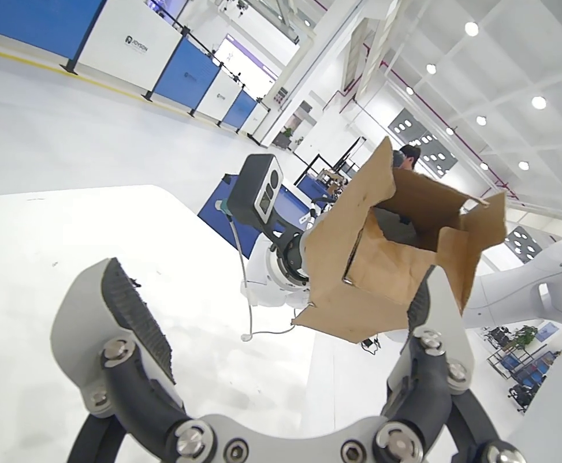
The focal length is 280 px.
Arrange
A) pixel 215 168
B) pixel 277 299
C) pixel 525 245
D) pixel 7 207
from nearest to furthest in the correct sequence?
pixel 277 299, pixel 7 207, pixel 215 168, pixel 525 245

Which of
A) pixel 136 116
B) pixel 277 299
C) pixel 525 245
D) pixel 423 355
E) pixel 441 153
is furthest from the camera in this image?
pixel 441 153

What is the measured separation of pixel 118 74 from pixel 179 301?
13.761 ft

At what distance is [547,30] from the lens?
2.94m

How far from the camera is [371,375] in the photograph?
225.3 cm

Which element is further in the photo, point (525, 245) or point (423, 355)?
point (525, 245)

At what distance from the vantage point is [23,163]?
1527 mm

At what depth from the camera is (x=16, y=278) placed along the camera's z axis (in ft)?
1.09

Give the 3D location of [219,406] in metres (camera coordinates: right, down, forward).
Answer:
(-0.088, 0.247, 0.368)

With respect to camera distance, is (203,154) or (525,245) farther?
(525,245)

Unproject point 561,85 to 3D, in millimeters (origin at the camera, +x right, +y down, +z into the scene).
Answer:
(3628, -1929, 3335)

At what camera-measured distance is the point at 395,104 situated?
6462 mm

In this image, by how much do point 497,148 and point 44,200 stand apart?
7.06m

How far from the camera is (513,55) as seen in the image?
11.981ft

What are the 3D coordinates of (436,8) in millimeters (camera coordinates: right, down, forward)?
(2327, -3360, 4165)

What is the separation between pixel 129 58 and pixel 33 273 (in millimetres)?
4208

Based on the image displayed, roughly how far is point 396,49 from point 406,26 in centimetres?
88.0

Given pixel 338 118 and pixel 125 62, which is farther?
pixel 338 118

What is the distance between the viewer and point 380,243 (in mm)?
169

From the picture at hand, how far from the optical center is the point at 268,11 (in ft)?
18.66

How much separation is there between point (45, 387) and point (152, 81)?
15.506 ft

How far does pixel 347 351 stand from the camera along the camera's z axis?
2.34m

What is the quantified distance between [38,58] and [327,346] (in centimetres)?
390.3
